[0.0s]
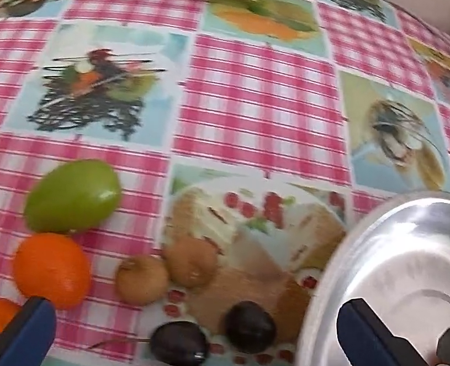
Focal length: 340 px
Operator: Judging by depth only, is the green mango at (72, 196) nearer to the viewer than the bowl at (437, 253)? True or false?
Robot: true
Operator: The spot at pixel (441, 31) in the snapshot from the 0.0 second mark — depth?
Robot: about 398 millimeters
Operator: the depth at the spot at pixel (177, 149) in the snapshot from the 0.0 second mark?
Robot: about 213 millimeters
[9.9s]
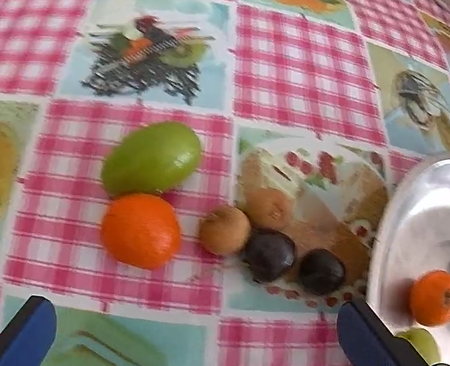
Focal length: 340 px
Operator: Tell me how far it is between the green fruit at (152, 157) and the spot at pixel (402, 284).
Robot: about 182 millimeters
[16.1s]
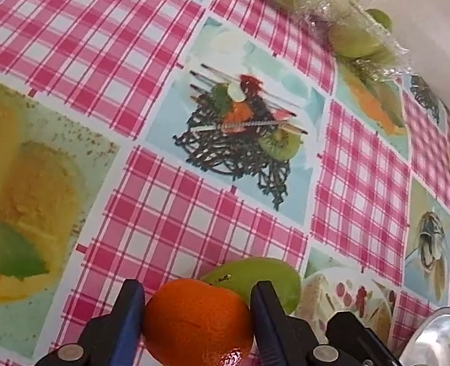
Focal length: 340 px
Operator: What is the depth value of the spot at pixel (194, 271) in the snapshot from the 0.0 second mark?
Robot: about 160 millimeters
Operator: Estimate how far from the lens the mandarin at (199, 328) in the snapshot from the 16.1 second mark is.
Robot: about 99 millimeters
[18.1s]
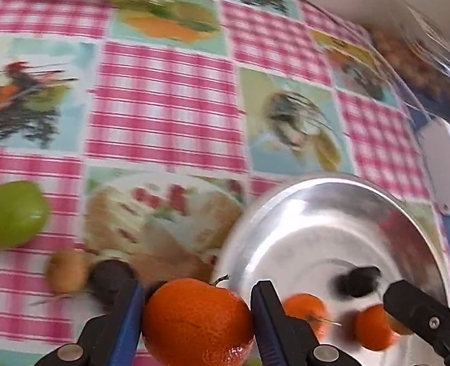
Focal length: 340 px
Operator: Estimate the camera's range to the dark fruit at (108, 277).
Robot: about 175 millimeters
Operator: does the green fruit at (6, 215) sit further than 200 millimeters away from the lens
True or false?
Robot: false
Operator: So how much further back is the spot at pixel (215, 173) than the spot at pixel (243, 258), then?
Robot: about 44 millimeters
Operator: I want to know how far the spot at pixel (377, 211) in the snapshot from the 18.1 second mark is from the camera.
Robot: about 274 millimeters
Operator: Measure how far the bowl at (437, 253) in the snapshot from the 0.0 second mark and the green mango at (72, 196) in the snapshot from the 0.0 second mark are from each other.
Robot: about 243 millimeters
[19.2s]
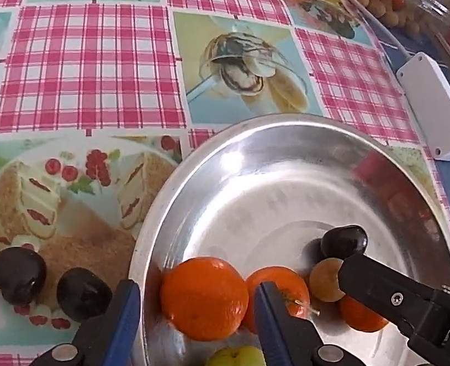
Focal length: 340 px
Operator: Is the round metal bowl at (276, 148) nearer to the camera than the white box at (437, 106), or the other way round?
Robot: the round metal bowl
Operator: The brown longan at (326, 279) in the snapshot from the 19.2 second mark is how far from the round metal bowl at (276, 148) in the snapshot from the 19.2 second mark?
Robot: about 84 millimeters
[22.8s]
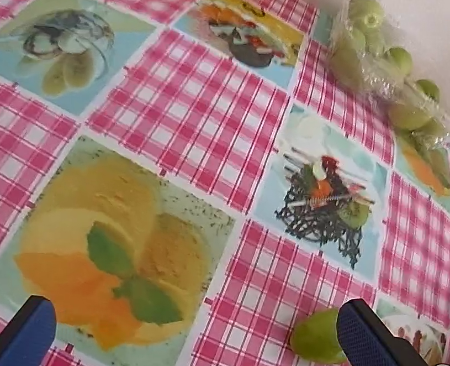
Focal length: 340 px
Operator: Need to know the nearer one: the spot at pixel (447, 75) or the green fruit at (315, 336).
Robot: the green fruit at (315, 336)
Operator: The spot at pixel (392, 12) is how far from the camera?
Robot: about 365 millimeters
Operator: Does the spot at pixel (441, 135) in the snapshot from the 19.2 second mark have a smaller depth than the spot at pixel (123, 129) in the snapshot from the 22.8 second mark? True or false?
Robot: false
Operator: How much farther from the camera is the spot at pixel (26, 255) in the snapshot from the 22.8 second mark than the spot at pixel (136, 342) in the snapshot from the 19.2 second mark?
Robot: 36 millimeters
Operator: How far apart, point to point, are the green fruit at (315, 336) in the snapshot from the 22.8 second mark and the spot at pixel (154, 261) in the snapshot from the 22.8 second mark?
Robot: about 105 millimeters
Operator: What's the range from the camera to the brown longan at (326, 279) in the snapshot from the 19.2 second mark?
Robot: about 180 millimeters
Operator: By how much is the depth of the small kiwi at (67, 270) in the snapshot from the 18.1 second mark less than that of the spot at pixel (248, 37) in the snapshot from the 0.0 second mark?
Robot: 113 millimeters
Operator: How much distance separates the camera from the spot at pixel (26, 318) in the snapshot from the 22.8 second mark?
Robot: about 80 millimeters
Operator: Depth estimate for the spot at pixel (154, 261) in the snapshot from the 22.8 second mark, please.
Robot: about 188 millimeters
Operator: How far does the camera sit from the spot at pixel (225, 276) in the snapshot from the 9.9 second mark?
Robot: about 184 millimeters
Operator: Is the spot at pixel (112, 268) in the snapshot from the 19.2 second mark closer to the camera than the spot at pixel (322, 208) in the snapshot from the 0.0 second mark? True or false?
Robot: true
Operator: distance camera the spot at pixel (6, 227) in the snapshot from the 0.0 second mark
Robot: about 167 millimeters
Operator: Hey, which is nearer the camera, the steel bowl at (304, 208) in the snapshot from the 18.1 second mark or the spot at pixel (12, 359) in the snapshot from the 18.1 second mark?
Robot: the spot at pixel (12, 359) in the snapshot from the 18.1 second mark
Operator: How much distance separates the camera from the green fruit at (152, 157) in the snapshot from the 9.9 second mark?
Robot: about 168 millimeters
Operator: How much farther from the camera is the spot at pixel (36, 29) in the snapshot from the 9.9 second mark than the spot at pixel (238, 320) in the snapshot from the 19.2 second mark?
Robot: 78 millimeters
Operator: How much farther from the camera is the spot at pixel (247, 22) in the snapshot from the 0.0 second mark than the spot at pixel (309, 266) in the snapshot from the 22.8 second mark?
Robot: 64 millimeters
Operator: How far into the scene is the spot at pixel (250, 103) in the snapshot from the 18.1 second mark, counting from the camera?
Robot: about 303 millimeters
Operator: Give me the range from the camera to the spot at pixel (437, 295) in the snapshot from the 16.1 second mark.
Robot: about 300 millimeters
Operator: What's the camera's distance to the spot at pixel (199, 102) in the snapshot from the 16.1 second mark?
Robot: about 203 millimeters
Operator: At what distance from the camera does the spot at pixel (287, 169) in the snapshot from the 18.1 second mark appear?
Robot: about 284 millimeters
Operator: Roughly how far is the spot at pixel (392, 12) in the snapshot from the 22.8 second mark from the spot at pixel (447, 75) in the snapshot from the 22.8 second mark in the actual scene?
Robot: about 123 millimeters
